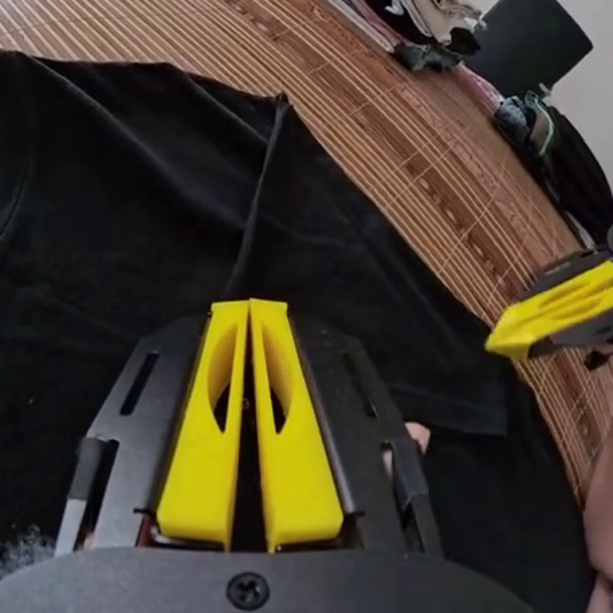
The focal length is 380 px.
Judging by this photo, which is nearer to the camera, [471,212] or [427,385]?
[427,385]

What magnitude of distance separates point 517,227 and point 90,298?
54.3cm

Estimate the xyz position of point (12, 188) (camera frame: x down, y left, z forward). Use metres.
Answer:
(-0.069, 0.165, 0.166)

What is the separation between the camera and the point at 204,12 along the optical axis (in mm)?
352

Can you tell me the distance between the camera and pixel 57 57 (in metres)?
0.218

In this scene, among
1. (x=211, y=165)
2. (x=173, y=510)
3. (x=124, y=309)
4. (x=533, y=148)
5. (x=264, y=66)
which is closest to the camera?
(x=173, y=510)

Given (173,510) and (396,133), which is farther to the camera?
(396,133)

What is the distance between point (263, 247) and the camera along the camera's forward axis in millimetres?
248

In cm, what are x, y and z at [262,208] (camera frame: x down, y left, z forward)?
(-6.9, 3.0, 25.9)

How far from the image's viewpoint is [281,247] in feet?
0.844

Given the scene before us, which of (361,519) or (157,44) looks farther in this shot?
(157,44)

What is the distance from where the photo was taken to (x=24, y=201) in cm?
16.8

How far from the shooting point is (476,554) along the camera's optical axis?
25.7cm

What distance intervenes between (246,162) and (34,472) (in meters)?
0.248

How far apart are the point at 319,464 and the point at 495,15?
287.9 centimetres

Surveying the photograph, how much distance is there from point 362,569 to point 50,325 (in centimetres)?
17.7

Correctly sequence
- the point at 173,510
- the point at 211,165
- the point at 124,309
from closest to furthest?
the point at 173,510 < the point at 124,309 < the point at 211,165

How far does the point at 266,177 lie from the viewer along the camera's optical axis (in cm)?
27.0

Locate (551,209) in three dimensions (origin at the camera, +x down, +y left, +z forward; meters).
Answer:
(-0.195, -0.518, 0.692)

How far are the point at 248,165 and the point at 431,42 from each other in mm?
459

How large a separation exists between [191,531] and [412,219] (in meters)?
0.381

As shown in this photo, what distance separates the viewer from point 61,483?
0.136 meters

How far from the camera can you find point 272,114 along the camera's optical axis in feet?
1.028
